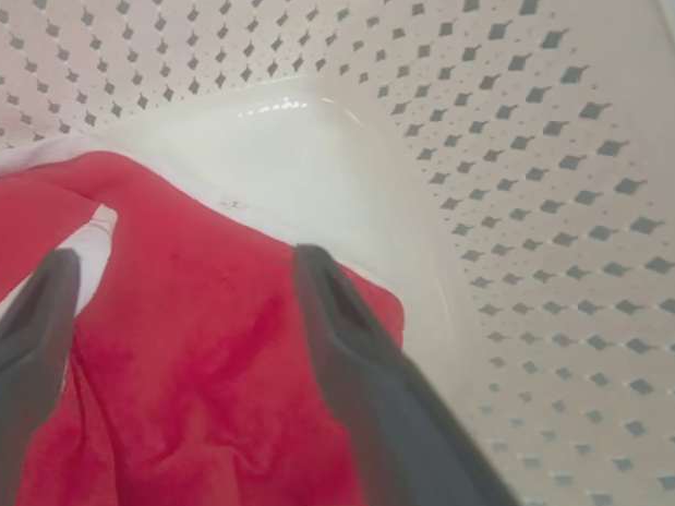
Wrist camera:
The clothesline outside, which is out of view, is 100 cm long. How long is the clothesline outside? The clothesline outside is 100 cm long.
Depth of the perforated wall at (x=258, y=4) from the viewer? Around 21.0 centimetres.
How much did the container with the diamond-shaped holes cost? Can't tell from the photo
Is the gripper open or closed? The gripper is open, with its two dark fingers apart.
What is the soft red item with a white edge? A piece of red fabric
